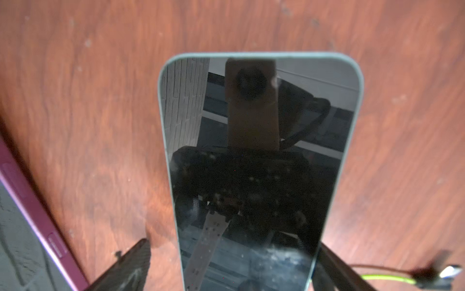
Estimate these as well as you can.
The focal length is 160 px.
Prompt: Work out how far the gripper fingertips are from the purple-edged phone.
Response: Roughly 12.9 cm.

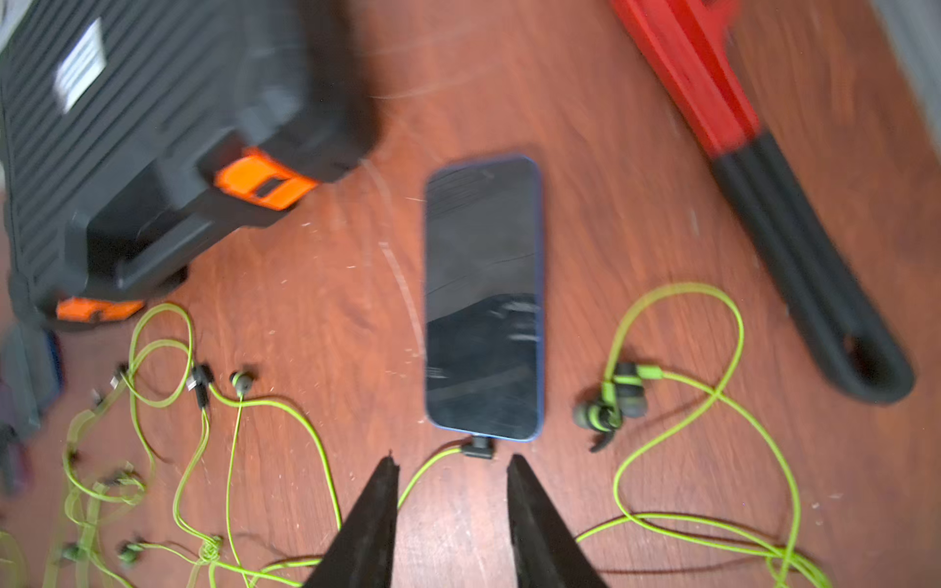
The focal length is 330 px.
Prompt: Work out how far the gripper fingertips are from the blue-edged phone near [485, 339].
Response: Roughly 10.1 cm.

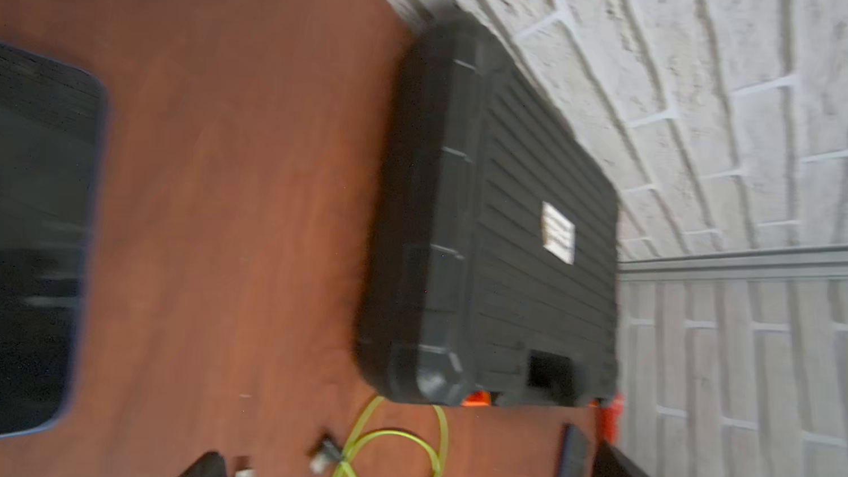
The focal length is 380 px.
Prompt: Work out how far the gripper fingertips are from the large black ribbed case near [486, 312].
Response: Roughly 17.9 cm.

